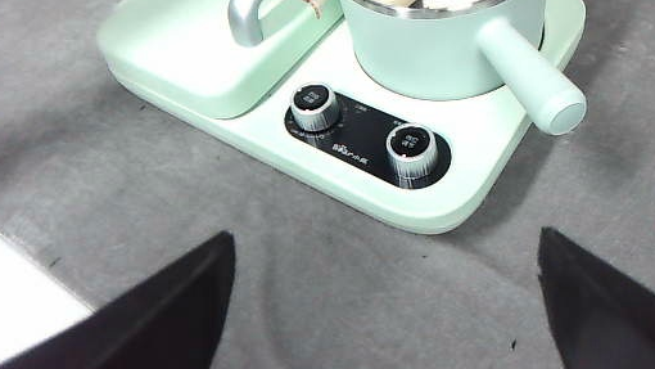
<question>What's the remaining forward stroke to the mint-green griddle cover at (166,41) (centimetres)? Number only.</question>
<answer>34.9</answer>
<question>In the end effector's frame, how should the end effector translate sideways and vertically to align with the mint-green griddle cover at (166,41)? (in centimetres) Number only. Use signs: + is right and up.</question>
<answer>-17.4, -4.5</answer>
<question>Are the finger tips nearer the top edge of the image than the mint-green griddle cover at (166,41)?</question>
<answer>no</answer>
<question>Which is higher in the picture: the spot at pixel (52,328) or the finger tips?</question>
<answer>the finger tips</answer>
